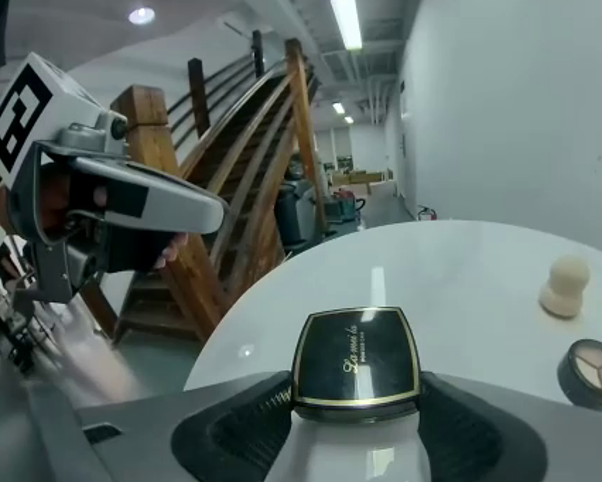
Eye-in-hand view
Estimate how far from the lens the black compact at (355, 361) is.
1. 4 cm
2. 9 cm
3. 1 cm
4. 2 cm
2

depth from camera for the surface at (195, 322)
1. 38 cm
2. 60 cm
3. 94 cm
3

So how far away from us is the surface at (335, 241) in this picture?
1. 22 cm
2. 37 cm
2

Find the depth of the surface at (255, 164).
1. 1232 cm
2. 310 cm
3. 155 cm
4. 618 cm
3

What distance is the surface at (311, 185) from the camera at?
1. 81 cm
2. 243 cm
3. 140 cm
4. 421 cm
2

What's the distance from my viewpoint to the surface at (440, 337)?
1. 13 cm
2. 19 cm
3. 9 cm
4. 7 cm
1

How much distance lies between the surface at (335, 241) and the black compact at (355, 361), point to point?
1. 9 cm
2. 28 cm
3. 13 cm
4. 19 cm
2

